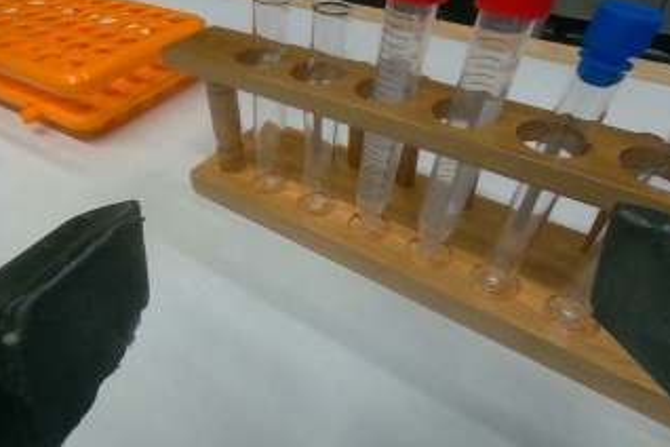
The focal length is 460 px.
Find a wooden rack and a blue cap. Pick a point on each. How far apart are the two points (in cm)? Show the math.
Wooden rack: at (590, 178), depth ≈ 12.8 cm
Blue cap: at (624, 26), depth ≈ 11.6 cm
Gap in the image plane ≈ 3.8 cm
Depth gap = 12.8 − 11.6 = 1.2 cm
Total distance = √(gap in the image plane² + depth gap²) = √(3.8² + 1.2²) = 4.0 cm
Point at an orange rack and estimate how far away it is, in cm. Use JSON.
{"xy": [51, 45], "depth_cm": 30.7}
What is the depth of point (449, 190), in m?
0.173
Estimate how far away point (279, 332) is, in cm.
19.0
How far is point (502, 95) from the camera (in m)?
0.144
